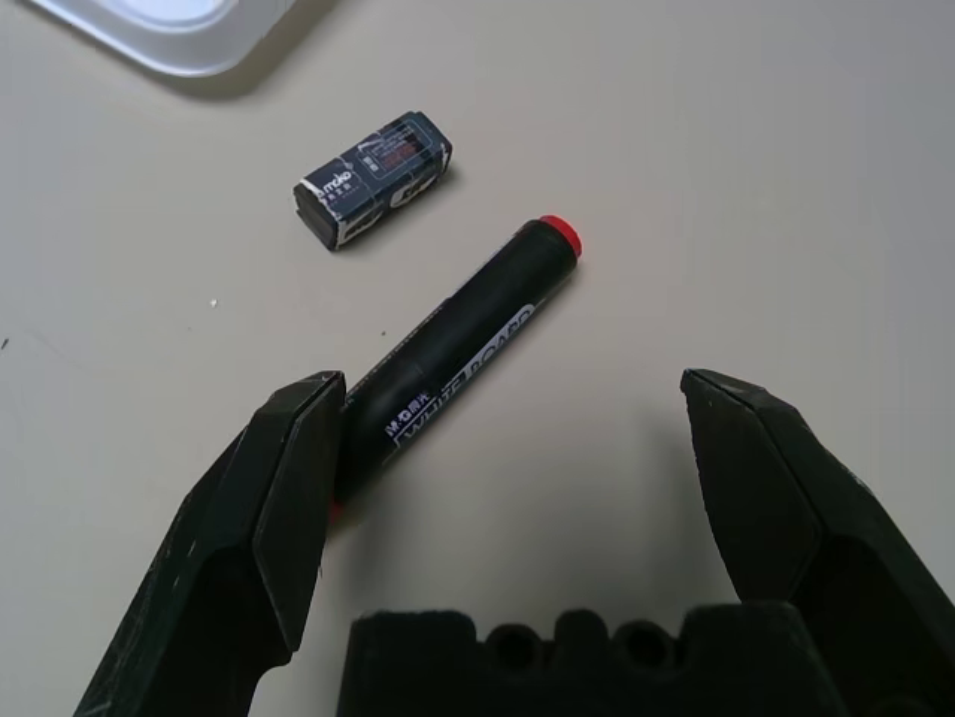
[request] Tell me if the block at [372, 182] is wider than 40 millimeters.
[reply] No
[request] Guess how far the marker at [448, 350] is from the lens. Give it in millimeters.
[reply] Estimated at 143 millimeters.
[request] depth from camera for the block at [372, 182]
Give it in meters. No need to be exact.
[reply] Roughly 0.15 meters from the viewpoint.
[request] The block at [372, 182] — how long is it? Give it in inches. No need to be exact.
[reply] Probably 2 inches.
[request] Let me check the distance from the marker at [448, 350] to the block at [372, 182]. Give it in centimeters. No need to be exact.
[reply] My estimate is 5 centimeters.
